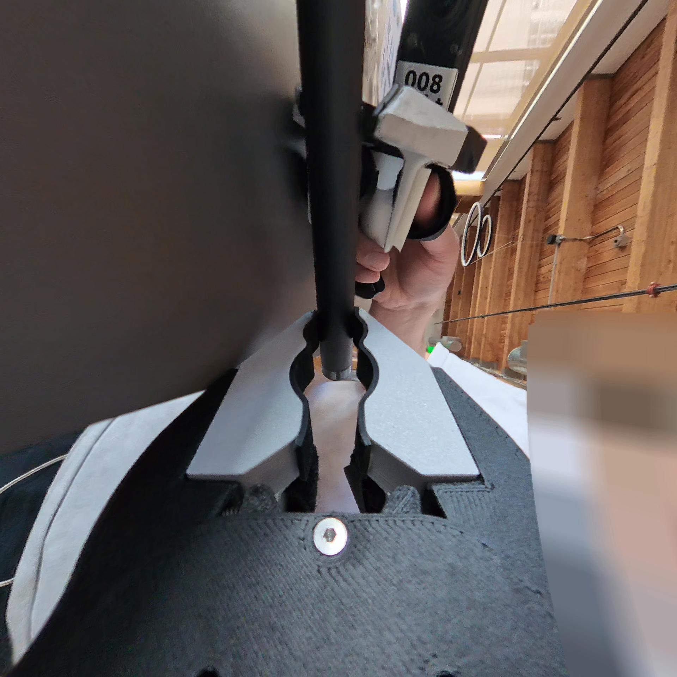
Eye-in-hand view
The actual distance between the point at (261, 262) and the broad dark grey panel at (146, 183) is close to 5.6 cm.
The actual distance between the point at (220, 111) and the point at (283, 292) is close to 7.5 cm.
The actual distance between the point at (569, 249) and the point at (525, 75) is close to 242.9 cm.
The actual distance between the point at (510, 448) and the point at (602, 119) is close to 540.8 cm.
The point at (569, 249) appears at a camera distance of 358.0 cm.
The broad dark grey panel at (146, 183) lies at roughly 6.0 cm from the camera.
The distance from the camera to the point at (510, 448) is 6.9 cm.
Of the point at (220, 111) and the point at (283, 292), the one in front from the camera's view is the point at (220, 111).
